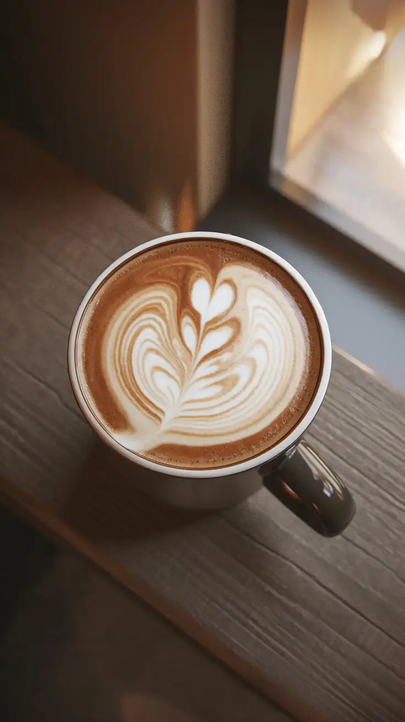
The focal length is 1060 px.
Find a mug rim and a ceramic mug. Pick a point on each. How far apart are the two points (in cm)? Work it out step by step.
Mug rim: at (230, 467), depth ≈ 34.3 cm
Ceramic mug: at (254, 472), depth ≈ 35.7 cm
Gap across the image ≈ 0.9 cm
Depth gap = 35.7 - 34.3 = 1.4 cm
Total distance = √(gap across the image² + depth gap²) = √(0.9² + 1.4²) = 1.7 cm
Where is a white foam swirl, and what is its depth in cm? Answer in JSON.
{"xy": [203, 360], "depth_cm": 36.5}
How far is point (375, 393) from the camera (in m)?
0.42
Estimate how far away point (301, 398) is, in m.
0.36
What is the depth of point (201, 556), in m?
0.40
